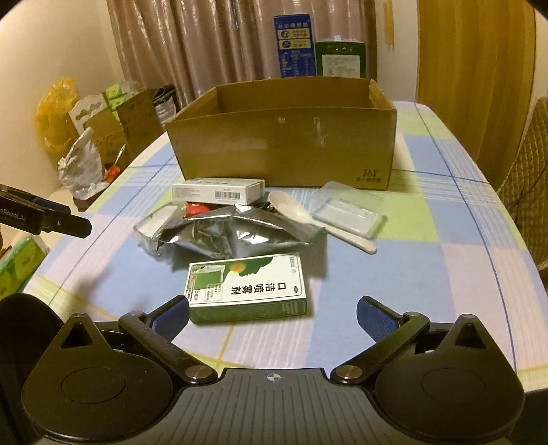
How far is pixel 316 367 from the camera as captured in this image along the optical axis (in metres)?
0.19

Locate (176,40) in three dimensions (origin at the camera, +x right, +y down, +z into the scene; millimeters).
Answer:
(-663, -1356, 1296)

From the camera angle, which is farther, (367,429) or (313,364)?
(313,364)

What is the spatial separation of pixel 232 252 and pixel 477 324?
23.3 centimetres

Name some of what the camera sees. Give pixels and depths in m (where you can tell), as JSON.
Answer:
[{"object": "open cardboard box", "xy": [285, 150], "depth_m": 0.342}, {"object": "white spoon", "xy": [308, 218]}, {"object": "white medicine box", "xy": [219, 191], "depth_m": 0.321}, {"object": "clear plastic case", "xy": [346, 213]}, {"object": "silver foil pouch", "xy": [233, 232], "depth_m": 0.260}]

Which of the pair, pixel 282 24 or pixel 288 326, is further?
pixel 282 24

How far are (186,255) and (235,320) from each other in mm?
117

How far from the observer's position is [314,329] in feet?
0.72

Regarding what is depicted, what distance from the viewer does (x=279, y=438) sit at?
37 millimetres

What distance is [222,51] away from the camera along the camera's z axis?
1.35 m

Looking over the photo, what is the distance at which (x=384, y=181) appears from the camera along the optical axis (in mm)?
350

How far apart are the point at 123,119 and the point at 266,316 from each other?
1364 mm

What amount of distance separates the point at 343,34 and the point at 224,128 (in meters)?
1.36

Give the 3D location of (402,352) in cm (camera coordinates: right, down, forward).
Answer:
(3.9, 3.5, 6.5)

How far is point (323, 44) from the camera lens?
1.569 feet

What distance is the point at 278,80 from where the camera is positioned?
1.470 feet

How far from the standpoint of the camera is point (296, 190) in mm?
379

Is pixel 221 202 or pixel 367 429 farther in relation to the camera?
pixel 221 202
